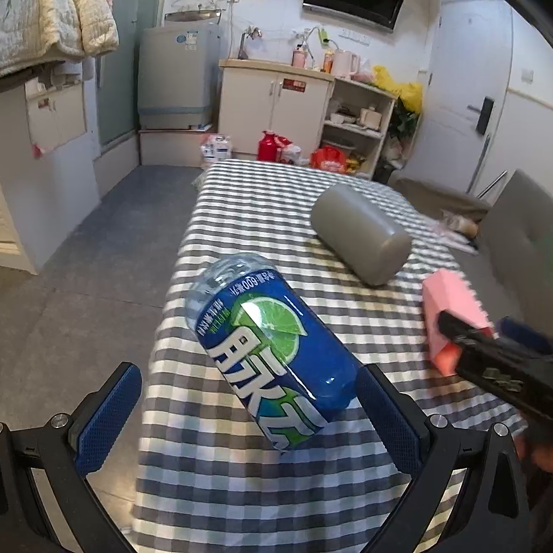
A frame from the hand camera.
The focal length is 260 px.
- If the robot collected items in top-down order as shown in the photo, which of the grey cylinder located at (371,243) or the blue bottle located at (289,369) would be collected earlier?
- the grey cylinder
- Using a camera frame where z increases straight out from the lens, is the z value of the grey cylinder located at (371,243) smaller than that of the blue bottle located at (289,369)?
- no
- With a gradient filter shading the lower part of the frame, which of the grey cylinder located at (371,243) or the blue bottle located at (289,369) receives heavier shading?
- the blue bottle
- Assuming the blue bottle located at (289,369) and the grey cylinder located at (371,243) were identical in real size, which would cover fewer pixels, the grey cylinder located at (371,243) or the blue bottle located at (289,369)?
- the grey cylinder
